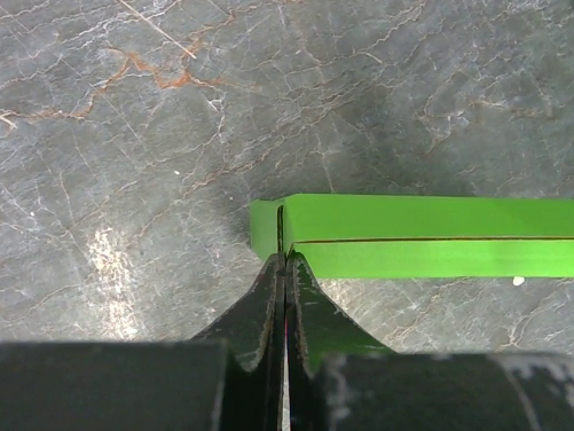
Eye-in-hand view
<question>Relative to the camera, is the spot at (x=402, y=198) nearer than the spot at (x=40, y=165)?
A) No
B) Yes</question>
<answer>B</answer>
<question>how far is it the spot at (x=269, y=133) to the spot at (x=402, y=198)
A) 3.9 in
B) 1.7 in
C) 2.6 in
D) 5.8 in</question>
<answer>A</answer>
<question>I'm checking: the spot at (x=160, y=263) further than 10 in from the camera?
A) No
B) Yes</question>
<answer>A</answer>
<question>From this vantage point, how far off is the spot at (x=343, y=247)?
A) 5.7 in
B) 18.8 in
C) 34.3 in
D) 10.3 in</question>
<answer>A</answer>
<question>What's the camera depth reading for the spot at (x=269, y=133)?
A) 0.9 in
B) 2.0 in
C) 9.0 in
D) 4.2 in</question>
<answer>C</answer>
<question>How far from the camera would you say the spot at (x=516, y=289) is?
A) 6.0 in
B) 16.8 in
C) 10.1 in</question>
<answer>C</answer>
